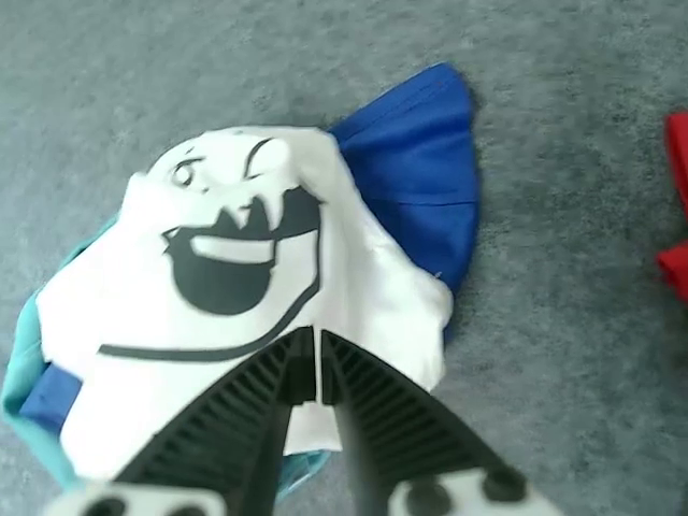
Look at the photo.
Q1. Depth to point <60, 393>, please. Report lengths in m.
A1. Roughly 0.222 m.

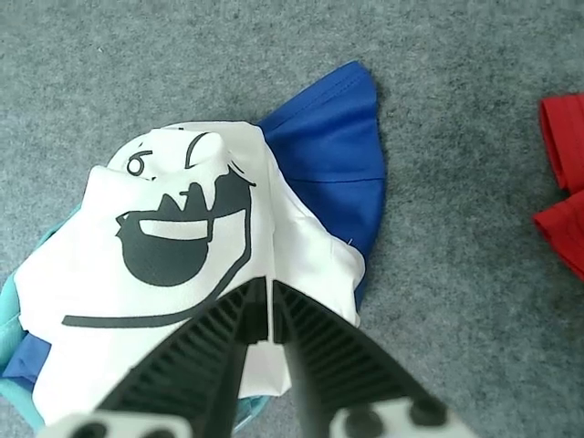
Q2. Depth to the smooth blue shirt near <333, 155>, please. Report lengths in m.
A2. Roughly 0.272 m.

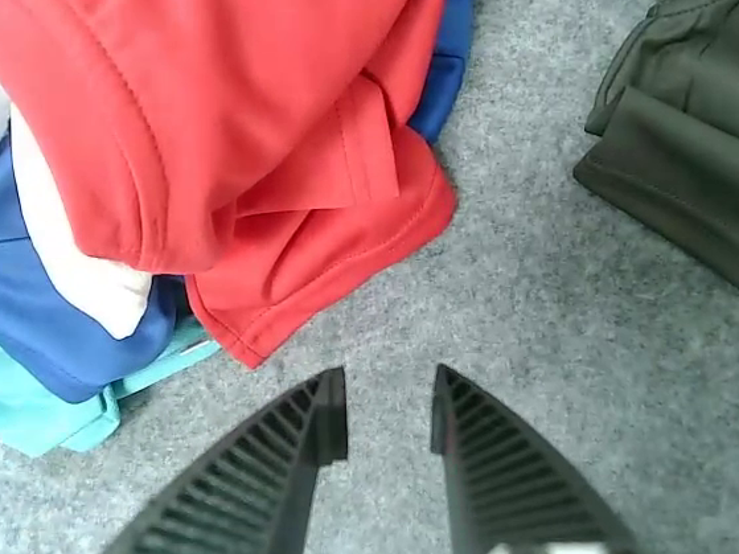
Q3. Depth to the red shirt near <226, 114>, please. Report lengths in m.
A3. Roughly 0.163 m.

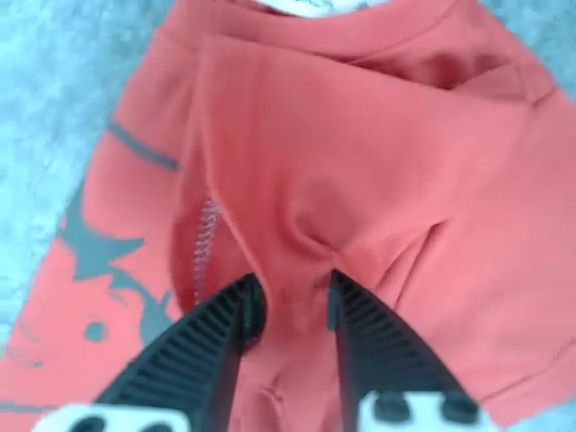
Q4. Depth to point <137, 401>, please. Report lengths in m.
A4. Roughly 0.079 m.

